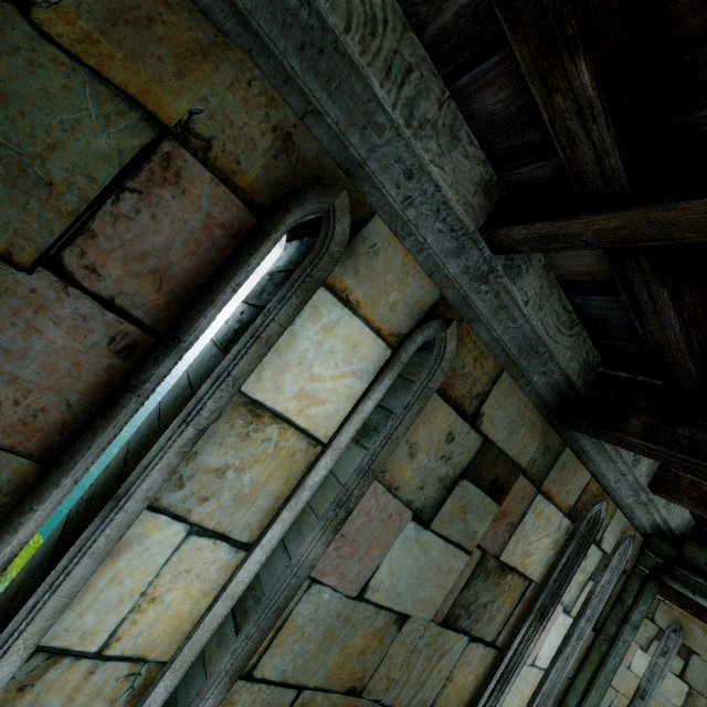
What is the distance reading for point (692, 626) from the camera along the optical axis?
29.3 ft

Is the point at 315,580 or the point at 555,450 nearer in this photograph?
the point at 315,580

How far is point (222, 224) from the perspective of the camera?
146 centimetres

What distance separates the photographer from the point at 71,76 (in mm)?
1199

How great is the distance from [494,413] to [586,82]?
189cm

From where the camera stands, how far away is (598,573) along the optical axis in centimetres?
371

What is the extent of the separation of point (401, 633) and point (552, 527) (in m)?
1.62

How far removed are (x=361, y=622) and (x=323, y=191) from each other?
8.28 ft

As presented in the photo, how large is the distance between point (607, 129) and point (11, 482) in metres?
2.40

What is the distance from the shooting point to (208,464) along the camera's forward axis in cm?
161

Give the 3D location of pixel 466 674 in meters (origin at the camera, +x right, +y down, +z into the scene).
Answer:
(0.93, 2.63, 2.90)

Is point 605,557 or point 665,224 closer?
point 665,224

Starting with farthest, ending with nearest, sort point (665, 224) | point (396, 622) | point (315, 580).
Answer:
1. point (396, 622)
2. point (315, 580)
3. point (665, 224)

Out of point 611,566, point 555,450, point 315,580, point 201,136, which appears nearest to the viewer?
point 201,136

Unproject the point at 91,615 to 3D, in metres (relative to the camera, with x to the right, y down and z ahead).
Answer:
(-1.11, 1.11, 1.50)

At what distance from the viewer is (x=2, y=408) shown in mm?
1239

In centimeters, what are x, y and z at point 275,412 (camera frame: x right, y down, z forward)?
(-38, 29, 171)

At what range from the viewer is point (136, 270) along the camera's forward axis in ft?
4.42

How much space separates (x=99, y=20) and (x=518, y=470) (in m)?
3.32

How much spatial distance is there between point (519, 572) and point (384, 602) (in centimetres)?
140

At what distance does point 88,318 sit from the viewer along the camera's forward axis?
1.31 meters

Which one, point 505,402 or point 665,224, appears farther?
point 505,402

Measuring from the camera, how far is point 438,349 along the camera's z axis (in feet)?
6.95
